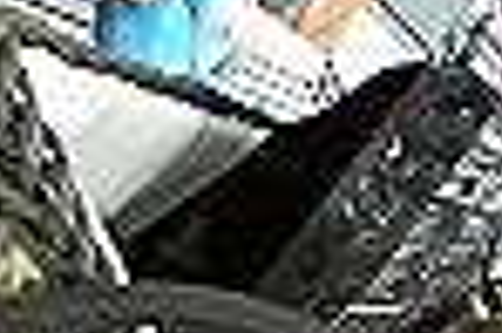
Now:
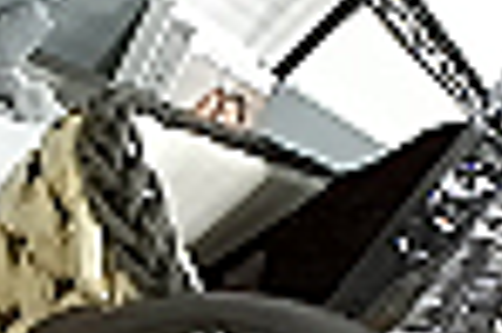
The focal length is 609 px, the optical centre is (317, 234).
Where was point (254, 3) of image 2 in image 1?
out of view
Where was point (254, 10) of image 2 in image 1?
out of view
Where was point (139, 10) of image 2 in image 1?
out of view
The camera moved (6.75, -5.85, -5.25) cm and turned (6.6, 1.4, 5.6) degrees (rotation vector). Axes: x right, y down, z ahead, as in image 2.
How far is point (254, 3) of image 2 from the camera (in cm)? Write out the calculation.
Match in image 1: out of view, so can't triangulate
Estimated depth ~ 84.5 cm
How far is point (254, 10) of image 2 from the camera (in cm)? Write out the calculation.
Match in image 1: out of view, so can't triangulate
Estimated depth ~ 85.4 cm
